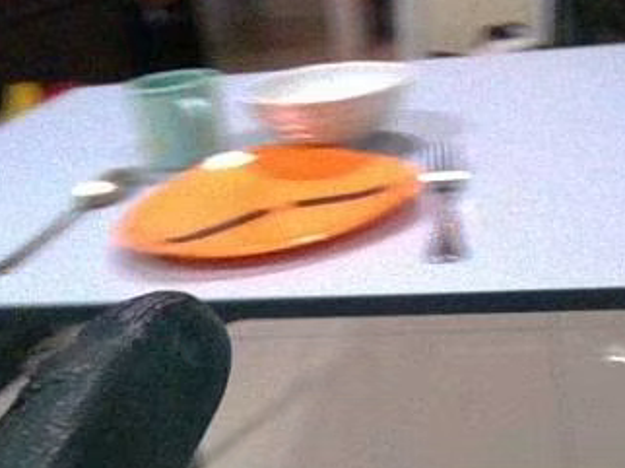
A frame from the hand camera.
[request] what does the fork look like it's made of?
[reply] it looks like it's made of shiny metal.
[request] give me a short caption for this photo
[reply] blurry table setting with tableware
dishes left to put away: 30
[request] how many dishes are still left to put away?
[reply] there are 30 dishes left to put away.
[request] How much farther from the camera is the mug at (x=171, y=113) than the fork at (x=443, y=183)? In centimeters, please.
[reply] ~11.5 centimetres.
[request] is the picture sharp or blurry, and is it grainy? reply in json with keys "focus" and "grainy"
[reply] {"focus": "blurry", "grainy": true}
